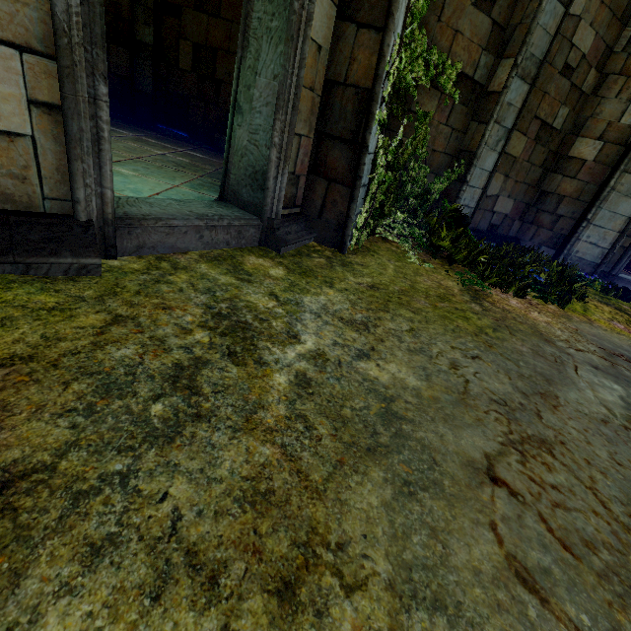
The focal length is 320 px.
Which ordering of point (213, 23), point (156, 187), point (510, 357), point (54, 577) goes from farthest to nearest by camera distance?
point (213, 23) > point (156, 187) > point (510, 357) > point (54, 577)

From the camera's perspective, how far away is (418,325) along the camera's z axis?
304 centimetres

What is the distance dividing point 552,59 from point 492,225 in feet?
11.4

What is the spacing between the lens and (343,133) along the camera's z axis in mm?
3896

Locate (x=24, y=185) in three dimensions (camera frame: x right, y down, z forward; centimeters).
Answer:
(-200, -89, 217)

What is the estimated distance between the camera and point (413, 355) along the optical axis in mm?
2574

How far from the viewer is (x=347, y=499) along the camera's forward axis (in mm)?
1365

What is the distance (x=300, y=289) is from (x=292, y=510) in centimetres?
220

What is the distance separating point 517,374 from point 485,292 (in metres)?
2.05

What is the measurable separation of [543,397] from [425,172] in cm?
519

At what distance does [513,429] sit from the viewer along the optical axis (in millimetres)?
2029

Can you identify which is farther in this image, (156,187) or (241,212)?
(156,187)

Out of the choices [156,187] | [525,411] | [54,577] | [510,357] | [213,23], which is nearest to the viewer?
[54,577]

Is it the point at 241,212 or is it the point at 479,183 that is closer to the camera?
the point at 241,212

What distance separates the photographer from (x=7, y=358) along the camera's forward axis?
1521 mm

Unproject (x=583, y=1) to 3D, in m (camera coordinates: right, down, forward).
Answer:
(5.31, -6.23, 6.26)

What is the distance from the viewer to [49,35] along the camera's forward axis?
1.90m

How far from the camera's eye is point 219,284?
2836 mm

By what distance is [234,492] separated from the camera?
1.25m

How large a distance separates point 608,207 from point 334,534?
993cm

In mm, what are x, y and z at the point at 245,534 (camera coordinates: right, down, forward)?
(-248, 784, 1128)

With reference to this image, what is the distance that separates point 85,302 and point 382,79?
3.68 metres

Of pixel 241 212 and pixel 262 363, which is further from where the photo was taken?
pixel 241 212
